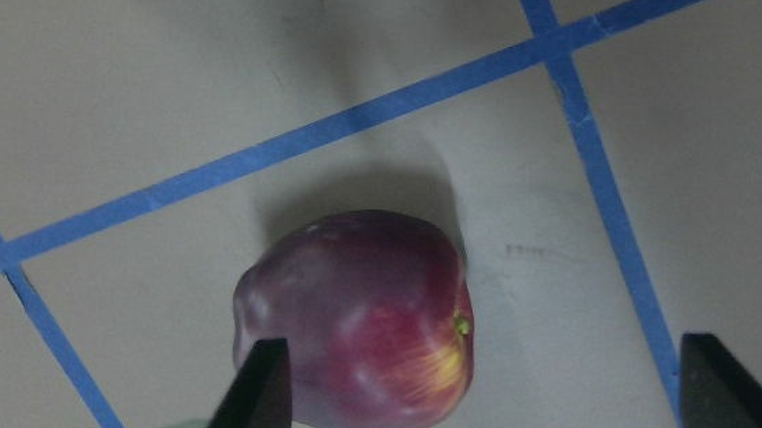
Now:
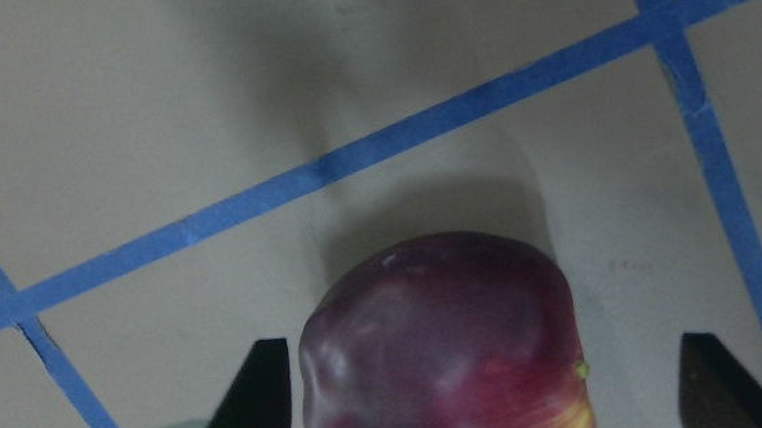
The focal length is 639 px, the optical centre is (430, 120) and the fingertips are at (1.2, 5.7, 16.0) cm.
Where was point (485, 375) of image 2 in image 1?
[374, 318]
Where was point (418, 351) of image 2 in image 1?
[324, 299]
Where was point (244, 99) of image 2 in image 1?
[203, 89]
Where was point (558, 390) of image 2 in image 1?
[432, 335]
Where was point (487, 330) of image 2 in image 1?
[380, 285]
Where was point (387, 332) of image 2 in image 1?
[303, 284]
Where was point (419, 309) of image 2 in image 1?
[329, 266]
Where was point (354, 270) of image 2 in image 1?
[286, 236]
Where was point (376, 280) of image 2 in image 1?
[299, 243]
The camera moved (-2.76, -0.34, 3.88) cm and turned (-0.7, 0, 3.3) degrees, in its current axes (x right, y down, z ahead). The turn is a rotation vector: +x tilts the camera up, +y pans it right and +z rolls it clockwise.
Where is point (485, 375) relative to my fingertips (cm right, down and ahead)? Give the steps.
Match in image 1: (374, 318)
Lens distortion: small
With the camera's turn undone = (374, 318) rotated by (0.7, 0, -3.3) degrees = (385, 312)
Disparity in x = 385 - 485 = -100 px
Pixels from centre = 385 - 430 = -45 px
Depth = (focal length × move right - pixels from centre × move ahead) / disparity = (639 × (-2.76) - (-45) × 3.88) / (-100) = (-1763.64 - (-174.6)) / (-100) = -1589.04 / (-100) = 15.9 cm
Right of the camera = (x - centre x) × depth / focal length = (485 - 430) × 15.9 / 639 = 1.4 cm
Down from the camera = (y - centre y) × depth / focal length = (375 - 120) × 15.9 / 639 = 6.3 cm
Offset = (right, down, depth) - fingertips = (1.4, 6.3, 15.9) - (1.2, 5.7, 16.0) = (0.2, 0.6, -0.1) cm
Would the fingertips close on that exact spot? yes
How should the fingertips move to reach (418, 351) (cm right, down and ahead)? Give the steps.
Match in image 1: (324, 299)
Lens distortion: small
With the camera's turn undone = (324, 299) rotated by (0.7, 0, -3.3) degrees = (335, 296)
Disparity in x = 335 - 418 = -83 px
Pixels from centre = 335 - 430 = -95 px
Depth = (focal length × move right - pixels from centre × move ahead) / disparity = (639 × (-2.76) - (-95) × 3.88) / (-83) = (-1763.64 - (-368.6)) / (-83) = -1395.04 / (-83) = 16.8 cm
Right of the camera = (x - centre x) × depth / focal length = (418 - 430) × 16.8 / 639 = -0.3 cm
Down from the camera = (y - centre y) × depth / focal length = (351 - 120) × 16.8 / 639 = 6.1 cm
Offset = (right, down, depth) - fingertips = (-0.3, 6.1, 16.8) - (1.2, 5.7, 16.0) = (-1.5, 0.4, 0.8) cm
Would the fingertips close on that exact spot? maybe
